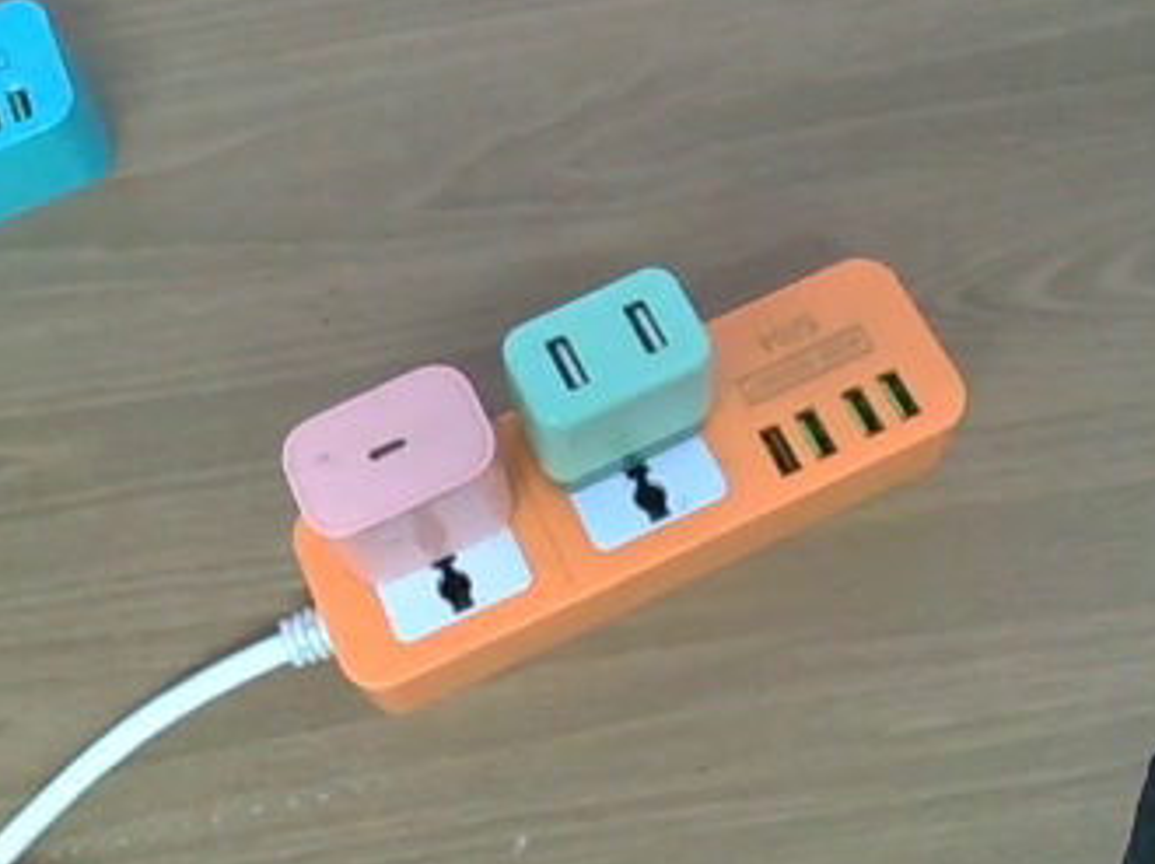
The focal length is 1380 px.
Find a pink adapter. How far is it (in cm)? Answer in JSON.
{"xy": [393, 470], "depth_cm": 28.2}
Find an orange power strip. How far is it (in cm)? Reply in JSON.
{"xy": [834, 383], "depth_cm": 32.1}
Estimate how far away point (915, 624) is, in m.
0.33
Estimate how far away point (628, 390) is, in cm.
28.0
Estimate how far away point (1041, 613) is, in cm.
32.8
